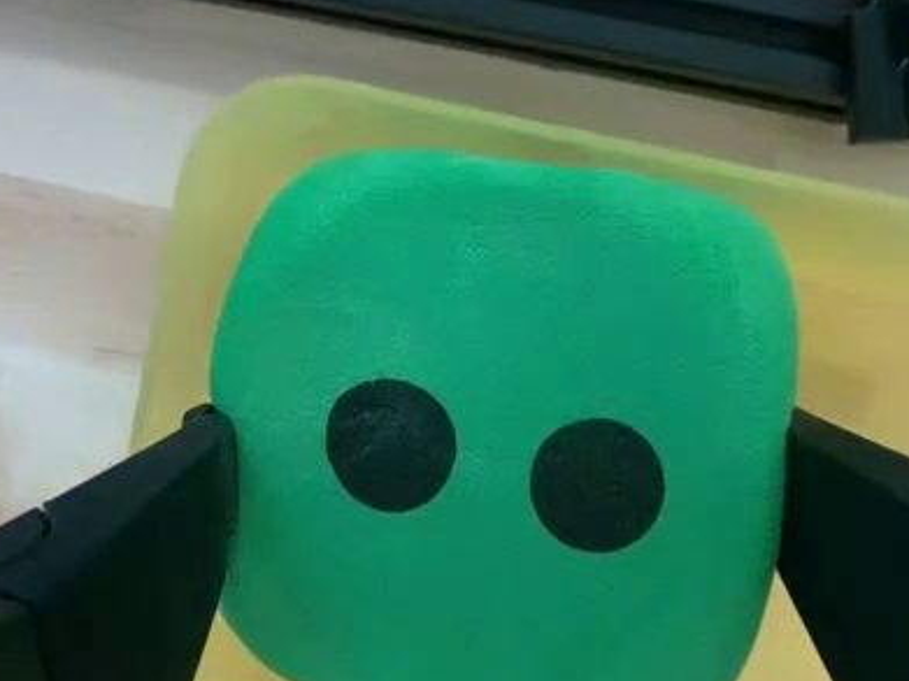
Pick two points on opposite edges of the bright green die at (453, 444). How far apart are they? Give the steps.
Actual size ~ 7.1 cm
Edges: (236, 421), (782, 481)
Apparent size = sqrt((782 - 236)**2 + (481 - 421)**2) = 549 px
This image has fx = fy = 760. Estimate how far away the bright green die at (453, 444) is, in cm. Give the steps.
Depth = focal length * actual size / apparent size = 760 * 7.1 / 549 = 9.8 cm
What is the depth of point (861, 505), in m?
0.08
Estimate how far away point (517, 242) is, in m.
0.10
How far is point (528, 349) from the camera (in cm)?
9.7
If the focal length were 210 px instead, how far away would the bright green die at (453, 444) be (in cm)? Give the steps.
Depth = focal length * actual size / apparent size = 210 * 7.1 / 549 = 2.7 cm
